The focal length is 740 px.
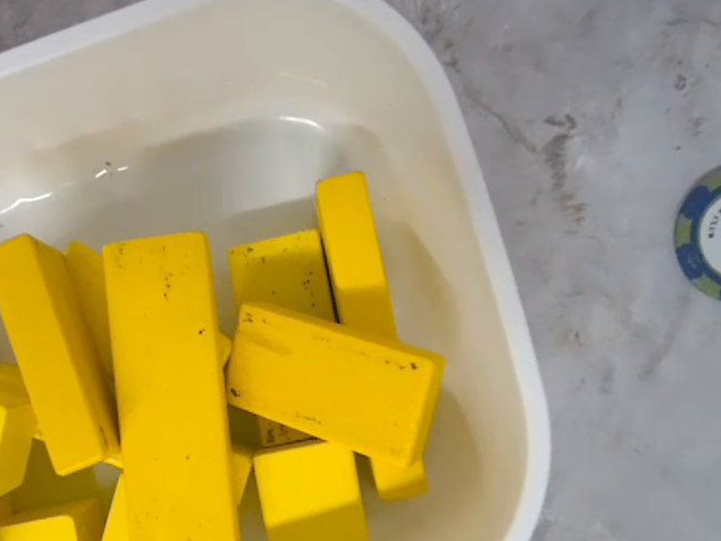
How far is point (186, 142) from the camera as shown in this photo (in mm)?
247

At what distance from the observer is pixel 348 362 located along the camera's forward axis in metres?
0.202

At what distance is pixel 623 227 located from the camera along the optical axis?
0.261m

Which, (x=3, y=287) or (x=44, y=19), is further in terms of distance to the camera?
(x=44, y=19)

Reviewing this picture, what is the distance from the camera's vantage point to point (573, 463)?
0.250 m

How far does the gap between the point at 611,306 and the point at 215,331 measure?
133 millimetres

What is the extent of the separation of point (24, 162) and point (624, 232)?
0.639ft

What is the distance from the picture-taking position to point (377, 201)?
0.813ft

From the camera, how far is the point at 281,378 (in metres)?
0.209

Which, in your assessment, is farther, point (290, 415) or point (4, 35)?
point (4, 35)

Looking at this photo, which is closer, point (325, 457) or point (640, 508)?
point (325, 457)

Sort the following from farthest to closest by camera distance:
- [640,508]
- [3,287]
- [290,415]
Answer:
1. [640,508]
2. [290,415]
3. [3,287]

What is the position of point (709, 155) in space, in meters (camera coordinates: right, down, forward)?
(0.110, -0.032, 0.266)

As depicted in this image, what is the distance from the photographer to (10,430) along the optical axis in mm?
185

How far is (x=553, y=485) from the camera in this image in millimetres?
249

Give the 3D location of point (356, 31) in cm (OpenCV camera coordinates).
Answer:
(-0.3, -5.6, 20.3)

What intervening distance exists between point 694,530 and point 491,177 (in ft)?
0.413

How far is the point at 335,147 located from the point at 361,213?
38 millimetres

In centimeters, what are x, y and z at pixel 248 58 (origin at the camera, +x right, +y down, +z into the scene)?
(-3.4, -5.6, 22.2)

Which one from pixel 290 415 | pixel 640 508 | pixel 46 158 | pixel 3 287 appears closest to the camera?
pixel 3 287

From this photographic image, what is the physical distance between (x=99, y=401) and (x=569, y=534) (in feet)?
0.517

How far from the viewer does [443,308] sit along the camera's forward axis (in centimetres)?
23.4

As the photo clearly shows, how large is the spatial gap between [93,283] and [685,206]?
18.9 cm
